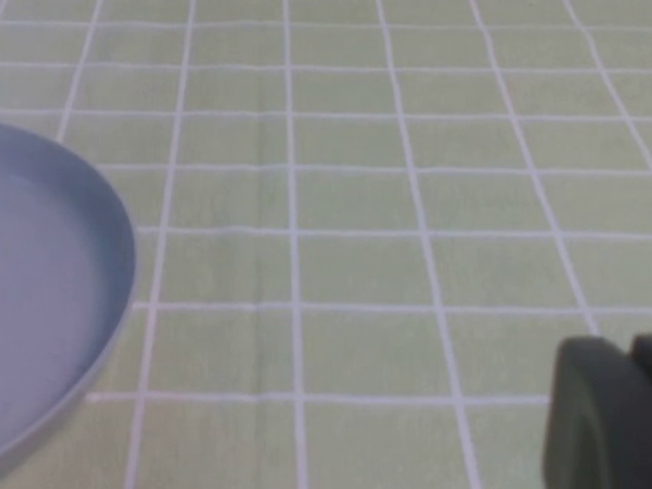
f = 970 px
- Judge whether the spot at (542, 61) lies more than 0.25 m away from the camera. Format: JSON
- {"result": true}
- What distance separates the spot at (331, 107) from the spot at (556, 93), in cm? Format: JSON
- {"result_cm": 10.6}
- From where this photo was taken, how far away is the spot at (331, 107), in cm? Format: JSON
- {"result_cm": 44.1}
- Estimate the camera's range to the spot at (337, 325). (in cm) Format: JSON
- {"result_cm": 33.3}
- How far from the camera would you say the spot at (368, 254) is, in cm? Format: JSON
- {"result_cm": 36.3}
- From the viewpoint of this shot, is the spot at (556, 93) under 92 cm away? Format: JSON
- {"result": true}
